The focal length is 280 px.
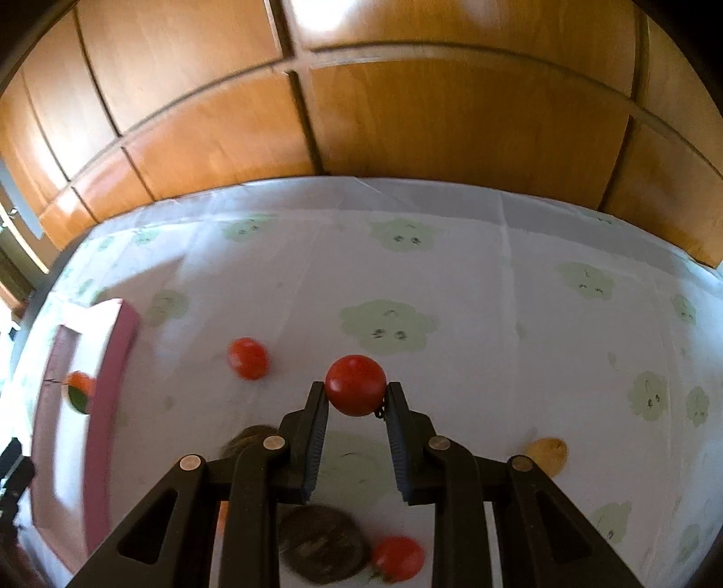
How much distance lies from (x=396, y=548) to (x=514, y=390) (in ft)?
0.38

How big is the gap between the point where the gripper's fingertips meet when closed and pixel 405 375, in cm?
5.1

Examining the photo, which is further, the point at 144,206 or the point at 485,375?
the point at 144,206

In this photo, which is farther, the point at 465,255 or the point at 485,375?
the point at 465,255

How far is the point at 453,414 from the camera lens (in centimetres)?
15.2

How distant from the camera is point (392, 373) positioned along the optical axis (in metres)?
0.17

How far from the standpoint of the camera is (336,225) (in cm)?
25.3

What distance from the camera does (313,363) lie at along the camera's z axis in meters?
0.18

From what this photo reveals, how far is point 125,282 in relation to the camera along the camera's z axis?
0.883 feet

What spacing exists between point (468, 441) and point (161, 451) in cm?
21.3

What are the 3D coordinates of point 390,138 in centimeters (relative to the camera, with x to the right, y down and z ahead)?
(3.8, -19.9, 26.3)

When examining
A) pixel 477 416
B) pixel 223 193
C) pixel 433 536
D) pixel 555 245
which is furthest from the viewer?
pixel 223 193

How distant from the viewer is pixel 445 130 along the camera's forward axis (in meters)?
0.24

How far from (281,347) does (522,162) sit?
31.0cm

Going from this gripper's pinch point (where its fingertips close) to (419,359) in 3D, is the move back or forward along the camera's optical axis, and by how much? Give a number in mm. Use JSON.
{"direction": "forward", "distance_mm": 45}

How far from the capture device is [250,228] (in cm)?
27.1

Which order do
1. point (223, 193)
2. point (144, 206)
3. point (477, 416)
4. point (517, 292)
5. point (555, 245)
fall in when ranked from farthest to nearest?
point (144, 206) → point (223, 193) → point (555, 245) → point (517, 292) → point (477, 416)

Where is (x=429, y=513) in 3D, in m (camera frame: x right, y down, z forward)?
(0.040, 0.109, 0.122)

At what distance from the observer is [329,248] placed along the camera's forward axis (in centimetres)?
23.7

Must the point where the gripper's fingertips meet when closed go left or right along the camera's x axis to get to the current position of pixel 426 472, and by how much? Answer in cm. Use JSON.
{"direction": "right", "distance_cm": 1.9}

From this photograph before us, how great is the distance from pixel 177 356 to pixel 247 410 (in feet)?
0.28

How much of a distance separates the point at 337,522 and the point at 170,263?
0.31 m

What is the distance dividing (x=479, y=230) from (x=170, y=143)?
1.488ft

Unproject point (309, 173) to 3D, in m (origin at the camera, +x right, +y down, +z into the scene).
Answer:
(-0.061, -0.188, 0.328)

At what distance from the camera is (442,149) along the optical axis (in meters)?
0.26

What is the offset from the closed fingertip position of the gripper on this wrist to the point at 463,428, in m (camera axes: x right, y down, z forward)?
(0.063, 0.030, 0.017)
